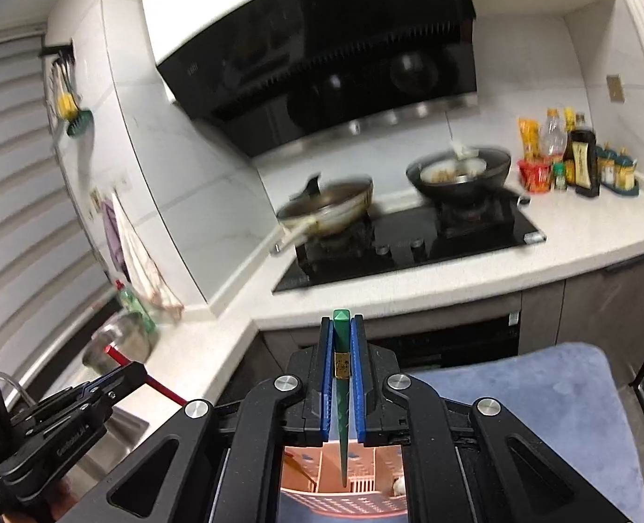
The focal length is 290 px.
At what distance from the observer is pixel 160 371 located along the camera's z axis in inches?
25.97

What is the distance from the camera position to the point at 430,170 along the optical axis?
2.737 feet

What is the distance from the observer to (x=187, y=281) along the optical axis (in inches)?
30.53

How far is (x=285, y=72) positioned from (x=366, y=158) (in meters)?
0.480

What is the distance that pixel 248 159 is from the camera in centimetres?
112.2

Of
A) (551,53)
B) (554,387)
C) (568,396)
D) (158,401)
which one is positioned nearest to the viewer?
(568,396)

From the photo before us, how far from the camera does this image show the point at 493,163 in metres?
0.663

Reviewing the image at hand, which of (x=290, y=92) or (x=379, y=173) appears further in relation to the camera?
(x=379, y=173)

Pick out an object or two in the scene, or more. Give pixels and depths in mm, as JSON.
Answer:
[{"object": "green chopstick", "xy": [341, 338], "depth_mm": 119}]

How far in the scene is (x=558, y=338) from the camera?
56.2cm

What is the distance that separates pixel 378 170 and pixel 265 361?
0.784 m

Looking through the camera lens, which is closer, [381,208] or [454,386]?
[454,386]

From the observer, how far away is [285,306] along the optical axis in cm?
74.5

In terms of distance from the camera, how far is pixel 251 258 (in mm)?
1027

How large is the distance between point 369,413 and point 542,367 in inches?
18.59

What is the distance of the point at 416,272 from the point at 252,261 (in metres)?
0.592

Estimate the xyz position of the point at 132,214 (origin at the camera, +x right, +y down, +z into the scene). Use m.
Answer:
(-0.559, -0.134, 0.711)

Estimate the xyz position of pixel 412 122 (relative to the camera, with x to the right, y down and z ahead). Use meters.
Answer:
(0.322, -0.507, 0.926)
